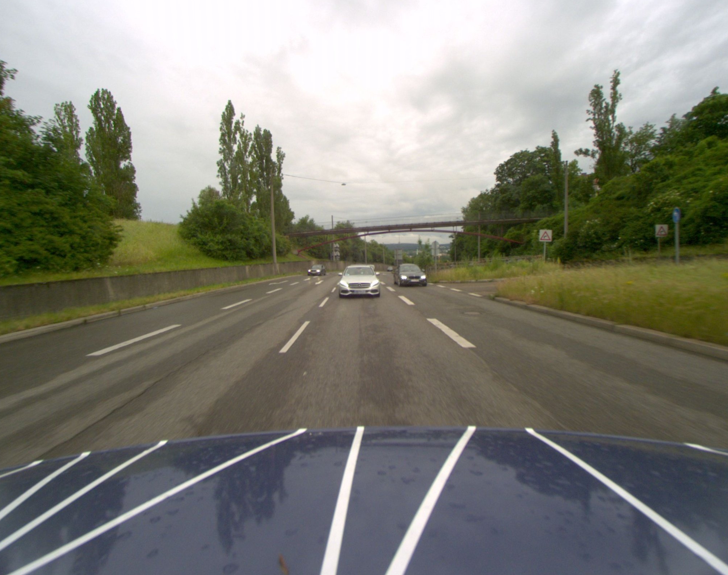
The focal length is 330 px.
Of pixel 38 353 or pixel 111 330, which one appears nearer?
pixel 38 353

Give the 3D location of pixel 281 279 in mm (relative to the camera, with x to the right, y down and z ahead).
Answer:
(-8062, -920, 31867)

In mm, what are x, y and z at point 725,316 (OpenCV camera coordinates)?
(5898, 456, 5479)

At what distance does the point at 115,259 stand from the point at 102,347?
48.0ft

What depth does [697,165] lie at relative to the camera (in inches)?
1107

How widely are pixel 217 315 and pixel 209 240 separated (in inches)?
645

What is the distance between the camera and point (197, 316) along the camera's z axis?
36.1ft

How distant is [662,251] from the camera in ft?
85.0

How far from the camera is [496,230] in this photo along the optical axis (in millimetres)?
72683

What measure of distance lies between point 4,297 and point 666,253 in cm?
3763

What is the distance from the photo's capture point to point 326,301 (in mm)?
14127

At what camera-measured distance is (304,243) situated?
206ft

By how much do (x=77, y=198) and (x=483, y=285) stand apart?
2110 centimetres

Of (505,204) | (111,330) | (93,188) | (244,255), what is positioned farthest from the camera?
(505,204)

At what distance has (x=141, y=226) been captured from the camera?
28.3m

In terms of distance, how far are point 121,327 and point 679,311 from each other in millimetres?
13187

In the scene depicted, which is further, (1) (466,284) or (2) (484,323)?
(1) (466,284)

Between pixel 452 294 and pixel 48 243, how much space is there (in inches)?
650

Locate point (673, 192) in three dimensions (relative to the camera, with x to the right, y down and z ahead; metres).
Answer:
(25.42, -7.88, 26.70)

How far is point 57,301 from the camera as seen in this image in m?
10.4

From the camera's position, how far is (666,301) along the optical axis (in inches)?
262

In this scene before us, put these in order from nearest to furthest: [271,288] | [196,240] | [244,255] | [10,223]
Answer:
[10,223], [271,288], [196,240], [244,255]

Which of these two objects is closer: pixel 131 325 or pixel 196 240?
pixel 131 325
